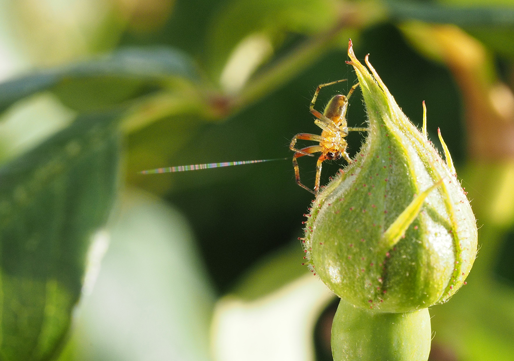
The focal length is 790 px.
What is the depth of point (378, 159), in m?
0.048
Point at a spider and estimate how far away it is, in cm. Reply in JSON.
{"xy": [327, 135], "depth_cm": 6.4}
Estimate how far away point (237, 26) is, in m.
0.096
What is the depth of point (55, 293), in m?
0.063
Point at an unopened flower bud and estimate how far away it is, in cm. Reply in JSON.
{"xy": [392, 216], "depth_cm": 4.6}
